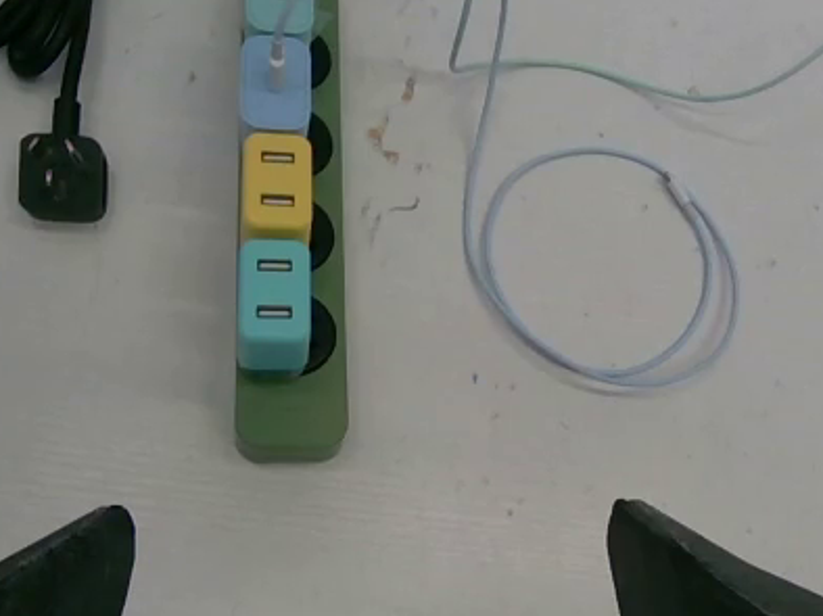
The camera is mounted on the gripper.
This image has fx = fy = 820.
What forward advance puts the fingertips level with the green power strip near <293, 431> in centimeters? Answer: In the gripper's forward direction, the gap from the tips to the green power strip near <293, 431> measures 12.1 centimetres.
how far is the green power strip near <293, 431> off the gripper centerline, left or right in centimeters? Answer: The TCP must translate sideways to align with the green power strip near <293, 431>, by 4.0 centimetres to the left.
